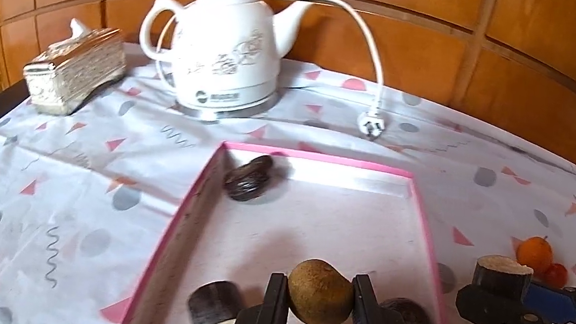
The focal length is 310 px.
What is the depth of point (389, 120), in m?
0.436
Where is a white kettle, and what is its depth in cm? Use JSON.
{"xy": [229, 50], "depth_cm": 32.2}
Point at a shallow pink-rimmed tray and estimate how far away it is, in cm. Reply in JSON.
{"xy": [421, 212], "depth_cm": 24.9}
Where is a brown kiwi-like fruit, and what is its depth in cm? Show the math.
Location: (320, 298)
Edge pixels: (288, 293), (353, 293)
Span in the image = 353 − 288 = 65 px
Real span ≈ 2.4 cm
Distance = focal length × real span / span in the image = 310 × 2.4 / 65 = 11.4 cm
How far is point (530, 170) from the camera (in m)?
0.409
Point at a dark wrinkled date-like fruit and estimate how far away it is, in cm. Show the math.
Location: (249, 178)
Edge pixels: (226, 192), (272, 169)
Span in the image = √((272 − 226)² + (192 − 169)²) = 51 px
Real span ≈ 4.3 cm
Distance = focal length × real span / span in the image = 310 × 4.3 / 51 = 26.1 cm
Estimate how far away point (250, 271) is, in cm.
21.5
